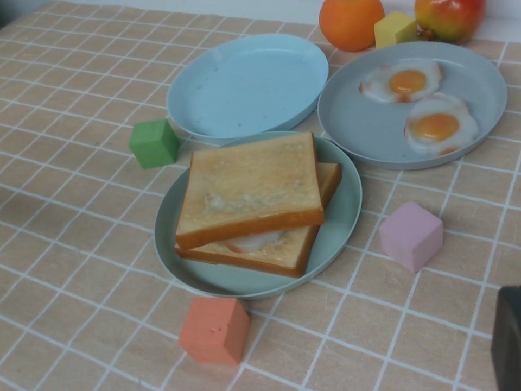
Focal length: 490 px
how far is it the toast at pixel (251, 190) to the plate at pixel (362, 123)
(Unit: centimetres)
Approximately 15.5 cm.
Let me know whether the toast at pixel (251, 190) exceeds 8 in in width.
No
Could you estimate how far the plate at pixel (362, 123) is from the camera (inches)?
The camera is 19.9 in from the plate at pixel (362, 123).
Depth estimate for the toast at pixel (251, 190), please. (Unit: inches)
Somewhere near 16.1 in.
